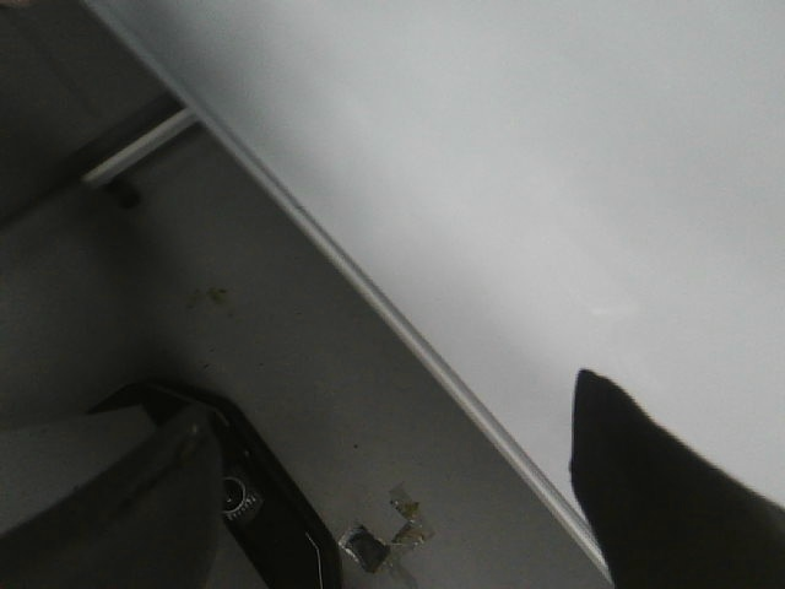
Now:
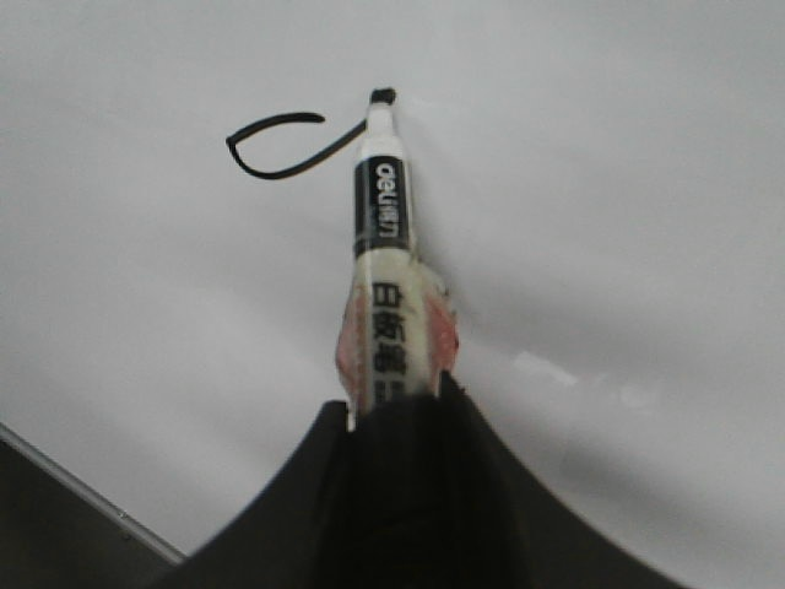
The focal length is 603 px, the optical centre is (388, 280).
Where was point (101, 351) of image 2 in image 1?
[380, 34]
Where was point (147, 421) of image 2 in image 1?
[391, 108]
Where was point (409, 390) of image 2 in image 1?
out of view
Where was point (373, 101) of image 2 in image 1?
out of view
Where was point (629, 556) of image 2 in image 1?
out of view
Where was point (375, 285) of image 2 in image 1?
out of view
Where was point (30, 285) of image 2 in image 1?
out of view
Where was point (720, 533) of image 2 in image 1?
out of view
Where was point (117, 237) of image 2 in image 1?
out of view
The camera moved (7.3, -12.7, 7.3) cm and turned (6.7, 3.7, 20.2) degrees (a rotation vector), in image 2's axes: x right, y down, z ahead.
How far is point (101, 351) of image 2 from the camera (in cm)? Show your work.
Match in image 1: (380, 34)
Lens distortion: small
Corrected for the turn = (380, 34) rotated by (-6.7, -3.7, -20.2) degrees = (273, 134)
Parallax in y = 134 - 351 = -217 px
Pixels from centre = 134 - 280 = -146 px
Depth = (focal length · move down - pixels from centre · move ahead) / parallax = (603 · (-12.7) - (-146) · 7.3) / (-217) = (-7658.1 - (-1065.8)) / (-217) = -6592.3 / (-217) = 30.4 cm
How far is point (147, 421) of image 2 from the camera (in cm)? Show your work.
Match in image 1: (391, 108)
Lens distortion: small
Corrected for the turn = (391, 108) rotated by (-6.7, -3.7, -20.2) degrees = (307, 196)
Parallax in y = 196 - 421 = -225 px
Pixels from centre = 196 - 280 = -84 px
Depth = (focal length · move down - pixels from centre · move ahead) / parallax = (603 · (-12.7) - (-84) · 7.3) / (-225) = (-7658.1 - (-613.2)) / (-225) = -7044.9 / (-225) = 31.3 cm
